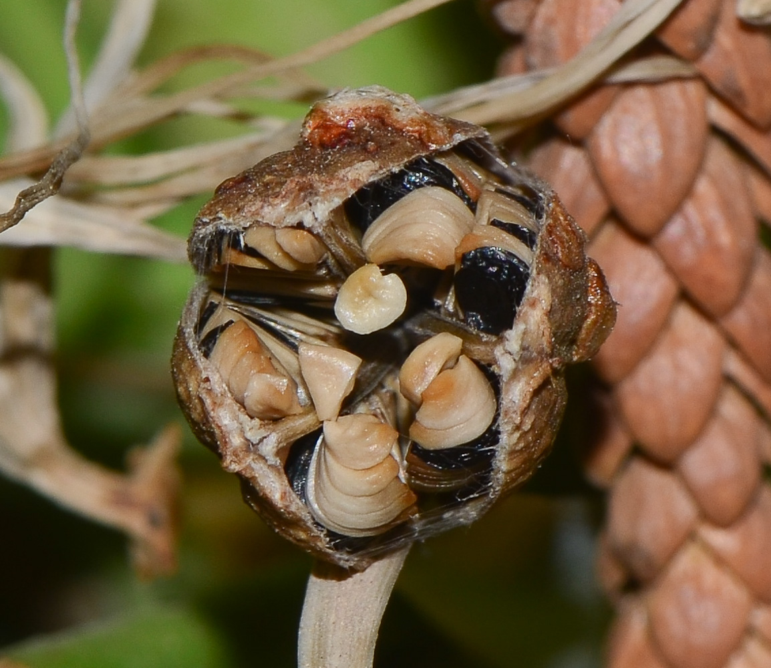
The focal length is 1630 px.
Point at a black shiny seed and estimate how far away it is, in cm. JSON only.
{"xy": [398, 189], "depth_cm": 8.1}
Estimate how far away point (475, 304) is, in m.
0.080
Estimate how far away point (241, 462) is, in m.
0.078
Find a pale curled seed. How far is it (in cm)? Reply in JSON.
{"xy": [357, 476], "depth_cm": 7.7}
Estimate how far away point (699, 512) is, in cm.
10.9
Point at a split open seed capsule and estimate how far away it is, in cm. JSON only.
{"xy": [385, 325], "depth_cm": 7.8}
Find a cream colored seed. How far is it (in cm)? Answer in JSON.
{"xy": [419, 229], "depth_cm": 7.8}
